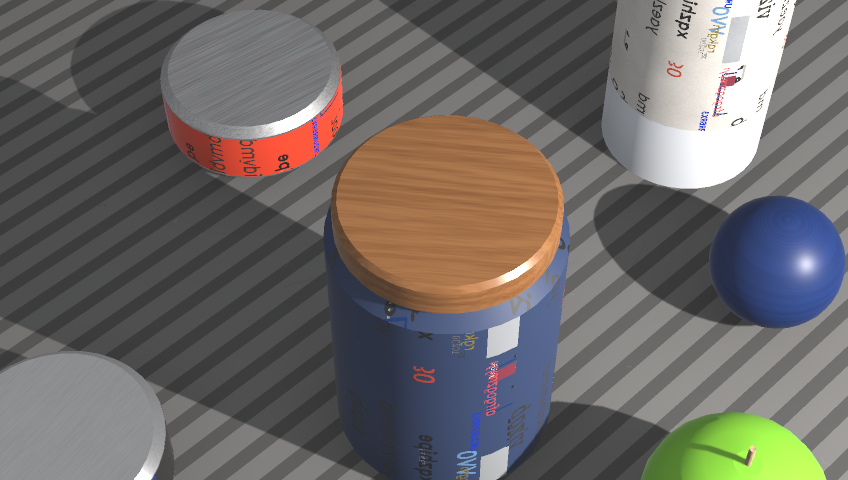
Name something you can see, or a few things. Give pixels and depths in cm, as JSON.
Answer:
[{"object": "can", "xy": [252, 93], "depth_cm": 69.1}, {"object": "jar", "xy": [445, 297], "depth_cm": 49.8}]

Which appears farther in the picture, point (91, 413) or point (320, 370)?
point (320, 370)

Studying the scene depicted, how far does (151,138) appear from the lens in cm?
72.1

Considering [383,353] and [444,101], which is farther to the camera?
[444,101]

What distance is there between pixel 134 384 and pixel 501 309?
0.166m

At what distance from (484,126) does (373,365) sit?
0.095 meters

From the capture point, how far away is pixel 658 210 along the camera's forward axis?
0.692m

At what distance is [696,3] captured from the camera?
0.612 meters

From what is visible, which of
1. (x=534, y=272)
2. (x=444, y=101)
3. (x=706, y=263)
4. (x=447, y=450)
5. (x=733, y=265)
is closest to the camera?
(x=534, y=272)

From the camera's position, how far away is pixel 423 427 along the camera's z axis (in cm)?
55.8

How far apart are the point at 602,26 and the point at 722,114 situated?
0.126 m

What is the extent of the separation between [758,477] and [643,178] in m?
0.207

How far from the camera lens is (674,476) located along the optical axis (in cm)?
54.1

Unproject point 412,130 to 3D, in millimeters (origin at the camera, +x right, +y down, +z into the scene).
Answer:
(-4, -40, 540)

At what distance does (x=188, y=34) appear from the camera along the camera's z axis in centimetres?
71.5

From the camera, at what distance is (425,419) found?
55.4cm

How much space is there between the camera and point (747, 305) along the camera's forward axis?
0.623 metres

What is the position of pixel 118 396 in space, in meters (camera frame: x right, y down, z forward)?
(-0.120, 0.062, 0.589)
